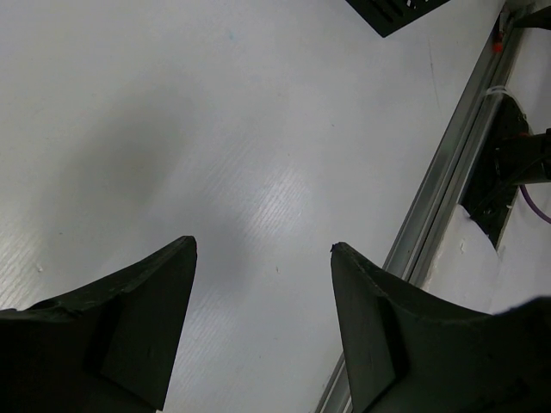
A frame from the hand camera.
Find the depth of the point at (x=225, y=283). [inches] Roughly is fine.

10 inches

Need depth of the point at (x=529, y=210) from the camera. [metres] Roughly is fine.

0.53 metres

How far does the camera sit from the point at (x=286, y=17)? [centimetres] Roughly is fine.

30 centimetres

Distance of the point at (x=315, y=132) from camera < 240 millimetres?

no

